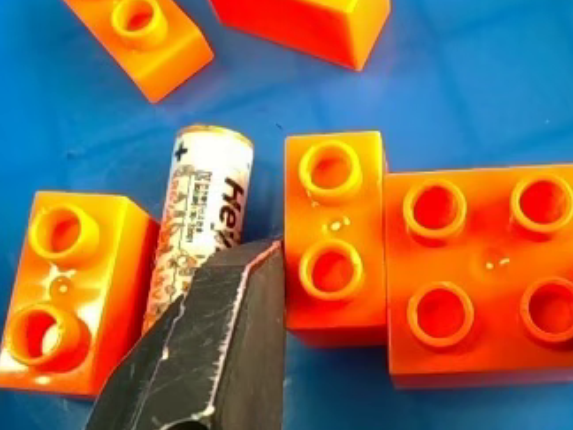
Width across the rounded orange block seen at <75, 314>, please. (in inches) Maybe 0.7in.
